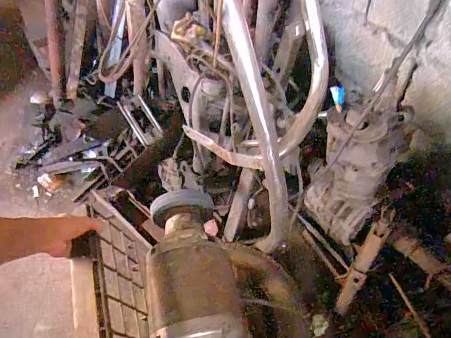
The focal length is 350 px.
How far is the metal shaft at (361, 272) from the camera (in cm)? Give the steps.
Endpoints: (384, 220), (338, 314)
Actual span: about 30.6 cm
Apparent span = sqrt((384 - 338)^2 + (314 - 220)^2) = 105 px
Distance = focal length * actual span / apparent span = 350 * 30.6 / 105 = 102.0 cm
